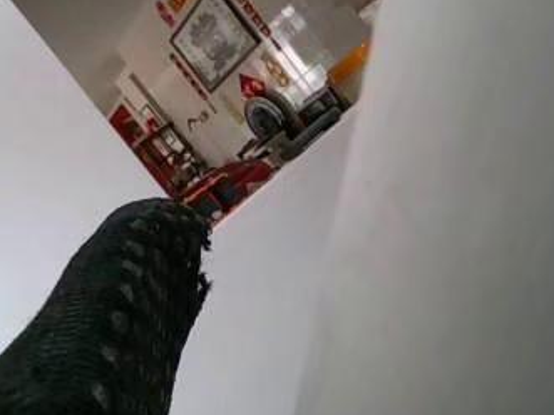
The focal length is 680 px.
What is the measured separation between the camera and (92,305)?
73mm

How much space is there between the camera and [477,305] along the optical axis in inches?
2.12

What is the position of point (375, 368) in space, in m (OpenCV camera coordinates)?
(0.009, 0.014, 0.058)

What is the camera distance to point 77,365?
0.067 meters

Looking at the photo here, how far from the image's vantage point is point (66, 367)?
67 mm

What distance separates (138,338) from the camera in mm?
74

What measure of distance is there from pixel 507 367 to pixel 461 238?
0.037 feet

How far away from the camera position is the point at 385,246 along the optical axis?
6.1 cm

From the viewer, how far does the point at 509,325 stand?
0.052m

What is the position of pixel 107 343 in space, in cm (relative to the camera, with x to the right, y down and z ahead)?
(-1.7, 1.4, 7.0)

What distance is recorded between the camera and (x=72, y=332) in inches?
2.75

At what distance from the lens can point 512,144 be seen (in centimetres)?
8.5

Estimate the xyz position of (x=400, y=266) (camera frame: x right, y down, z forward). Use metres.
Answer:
(0.011, 0.005, 0.059)
